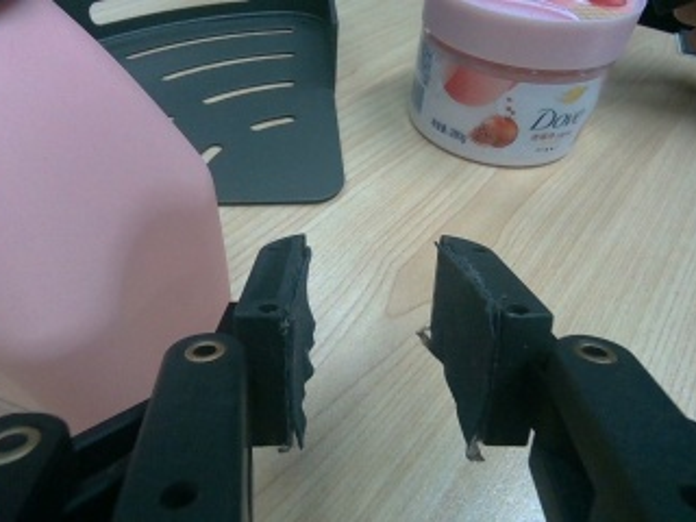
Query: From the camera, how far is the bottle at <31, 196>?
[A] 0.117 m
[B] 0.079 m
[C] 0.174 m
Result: [B] 0.079 m
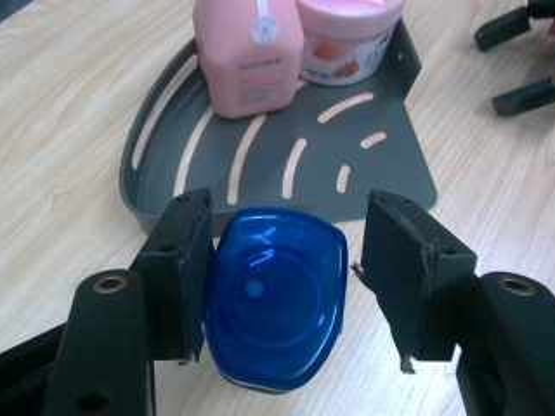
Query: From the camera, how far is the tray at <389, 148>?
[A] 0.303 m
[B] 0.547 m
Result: [A] 0.303 m
